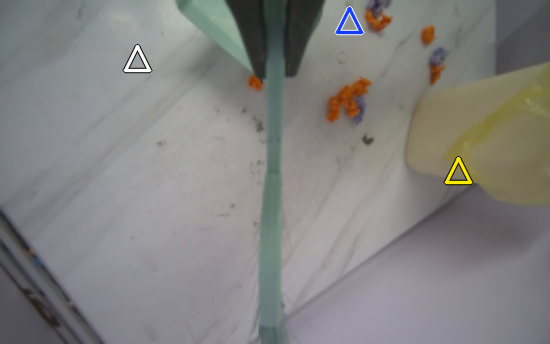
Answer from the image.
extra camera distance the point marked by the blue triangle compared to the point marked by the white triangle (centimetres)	11.0
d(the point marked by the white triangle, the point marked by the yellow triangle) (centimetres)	57.9
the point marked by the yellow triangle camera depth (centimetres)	38.1
